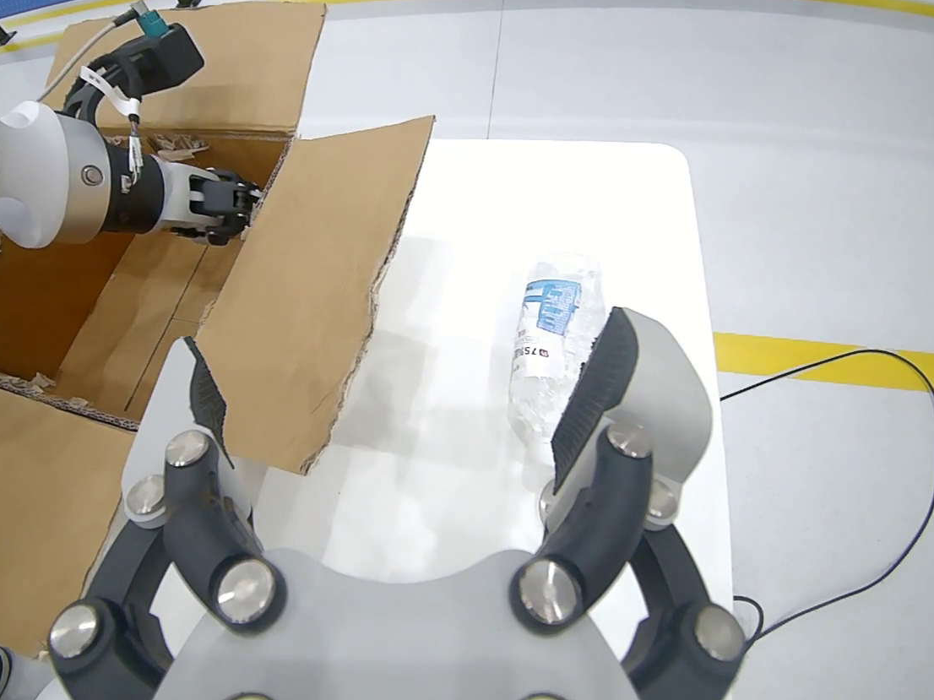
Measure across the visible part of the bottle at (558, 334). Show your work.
True size: about 17.7 cm
Edges: (530, 454), (577, 254)
Size in the image = sqrt((577 - 530)^2 + (454 - 254)^2) = 205 px
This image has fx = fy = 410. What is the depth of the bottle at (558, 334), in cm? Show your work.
Depth = focal length * true size / size in the image = 410 * 17.7 / 205 = 35.4 cm
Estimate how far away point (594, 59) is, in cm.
148.4
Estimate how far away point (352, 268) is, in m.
0.240
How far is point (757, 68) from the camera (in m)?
1.370
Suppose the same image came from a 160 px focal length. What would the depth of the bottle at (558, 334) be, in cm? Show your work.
Depth = focal length * true size / size in the image = 160 * 17.7 / 205 = 13.8 cm
